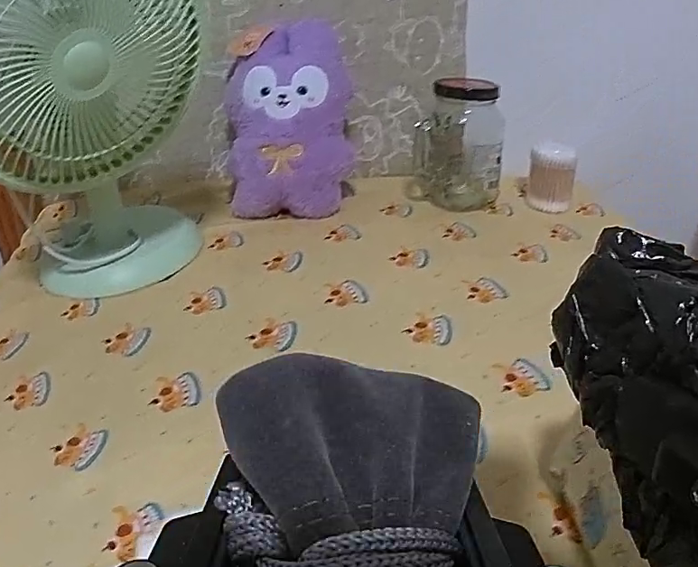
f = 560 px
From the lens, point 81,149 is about 15.0 in away.
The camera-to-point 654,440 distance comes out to 4.0 in.
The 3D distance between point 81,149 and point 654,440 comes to 16.1 in.
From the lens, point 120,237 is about 20.4 in away.
